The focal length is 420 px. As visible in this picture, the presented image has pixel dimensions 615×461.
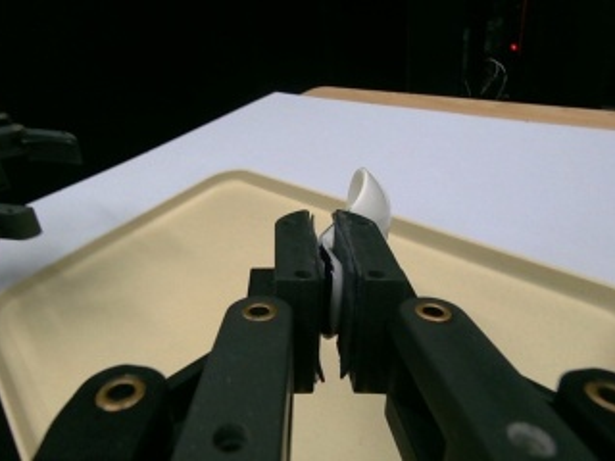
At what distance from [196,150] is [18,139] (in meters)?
0.254

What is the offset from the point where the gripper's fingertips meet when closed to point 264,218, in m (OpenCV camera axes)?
(-0.041, -0.017, 0.252)

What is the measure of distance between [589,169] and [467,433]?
14.34 inches

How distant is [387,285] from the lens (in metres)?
0.077

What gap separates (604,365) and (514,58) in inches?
73.96

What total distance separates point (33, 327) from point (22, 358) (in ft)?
0.097

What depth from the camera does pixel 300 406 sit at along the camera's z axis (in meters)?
0.210

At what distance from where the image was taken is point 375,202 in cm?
14.8

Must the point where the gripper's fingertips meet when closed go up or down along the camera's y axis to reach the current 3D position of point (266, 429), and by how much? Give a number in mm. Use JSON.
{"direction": "down", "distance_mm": 17}

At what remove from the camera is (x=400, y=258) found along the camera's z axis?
28.9 centimetres

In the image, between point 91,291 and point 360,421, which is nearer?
point 360,421

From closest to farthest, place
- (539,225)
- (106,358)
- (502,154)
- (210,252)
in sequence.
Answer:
(106,358) → (539,225) → (210,252) → (502,154)

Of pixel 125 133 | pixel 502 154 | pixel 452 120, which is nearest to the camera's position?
pixel 502 154

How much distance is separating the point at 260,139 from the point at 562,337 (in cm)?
39.9

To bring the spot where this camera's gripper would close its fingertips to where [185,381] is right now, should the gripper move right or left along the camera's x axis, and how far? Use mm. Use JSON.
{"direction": "left", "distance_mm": 23}

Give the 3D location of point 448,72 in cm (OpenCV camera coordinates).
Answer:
(49.8, -56.2, 150.2)

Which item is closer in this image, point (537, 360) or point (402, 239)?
point (537, 360)

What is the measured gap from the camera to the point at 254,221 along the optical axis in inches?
14.24

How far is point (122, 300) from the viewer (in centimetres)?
30.4

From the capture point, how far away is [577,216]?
298 mm

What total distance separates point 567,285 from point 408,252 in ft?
0.308

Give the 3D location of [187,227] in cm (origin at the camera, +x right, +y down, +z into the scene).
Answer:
(-10.9, -0.3, 37.4)

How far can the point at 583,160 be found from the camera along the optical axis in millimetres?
356

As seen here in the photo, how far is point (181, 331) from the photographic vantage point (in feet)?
0.879

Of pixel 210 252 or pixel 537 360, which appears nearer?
pixel 537 360

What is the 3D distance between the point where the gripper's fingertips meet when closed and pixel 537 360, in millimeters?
157

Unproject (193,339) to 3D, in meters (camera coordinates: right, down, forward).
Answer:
(-0.073, 0.069, 0.261)
